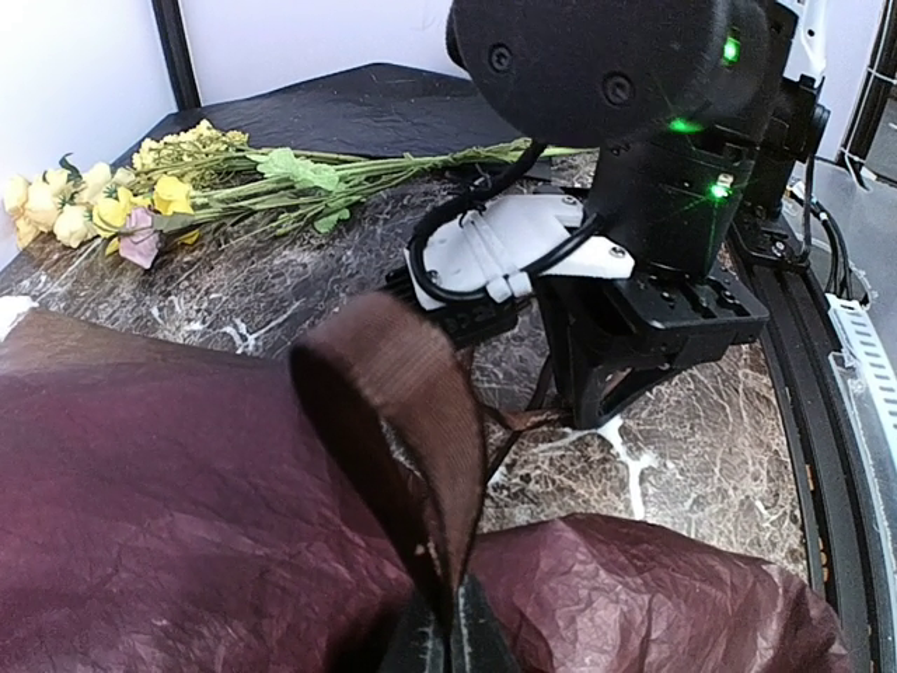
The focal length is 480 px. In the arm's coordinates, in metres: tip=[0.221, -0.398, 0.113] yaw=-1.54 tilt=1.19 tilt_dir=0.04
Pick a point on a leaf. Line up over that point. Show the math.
Leaf: pixel (325, 225)
Where the gripper would land: (451, 652)
Error right in the picture ≈ -0.094 m
Error up in the picture ≈ 0.296 m
Picture right, in the arm's axes = (cos(yaw), sin(yaw)) = (cos(-1.54), sin(-1.54)) = (0.031, -1.000)
Picture up, in the arm's axes = (-sin(yaw), cos(yaw)) = (1.000, 0.031)
Move = error right * picture right + error up * picture up = -0.094 * (0.031, -1.000) + 0.296 * (1.000, 0.031) = (0.293, 0.103) m
Target = tip + move = (0.221, -0.398) + (0.293, 0.103) = (0.514, -0.295) m
Distance to move = sqrt(0.293^2 + 0.103^2) = 0.311 m
Lined up to begin with (within 0.02 m)? 0.311 >= 0.02, so no
